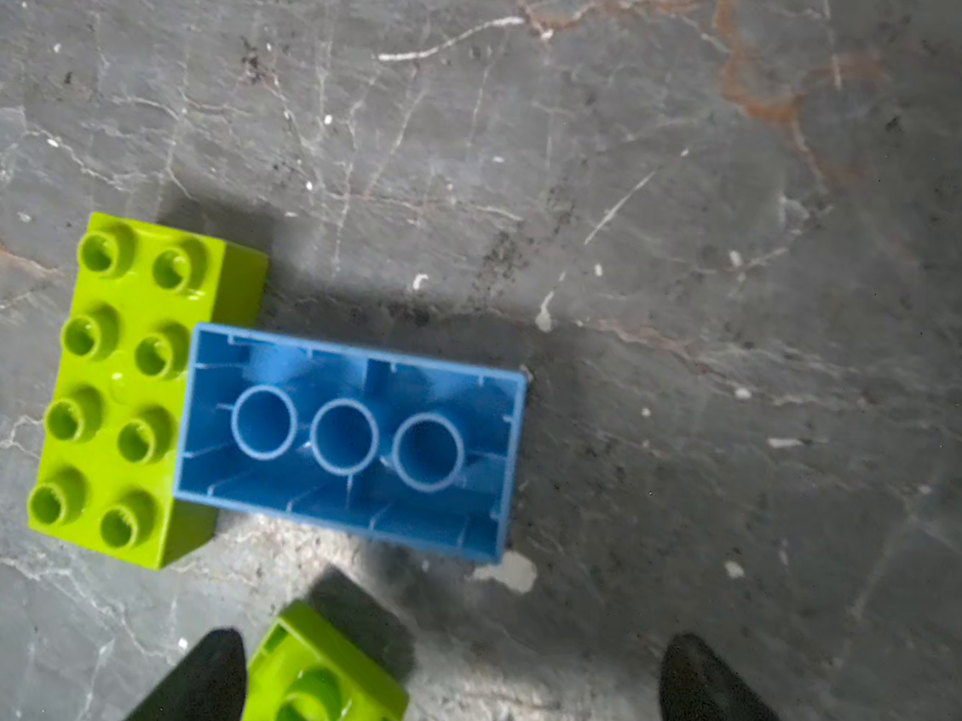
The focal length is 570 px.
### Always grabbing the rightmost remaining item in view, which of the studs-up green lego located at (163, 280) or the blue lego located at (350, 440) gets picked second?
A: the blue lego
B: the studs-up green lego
B

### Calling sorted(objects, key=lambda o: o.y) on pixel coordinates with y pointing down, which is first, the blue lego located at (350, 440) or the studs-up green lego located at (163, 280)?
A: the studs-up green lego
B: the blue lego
A

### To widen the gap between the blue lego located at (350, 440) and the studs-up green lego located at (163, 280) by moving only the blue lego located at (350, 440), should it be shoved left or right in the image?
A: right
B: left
A

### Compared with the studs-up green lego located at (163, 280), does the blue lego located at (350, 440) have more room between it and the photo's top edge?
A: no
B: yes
B

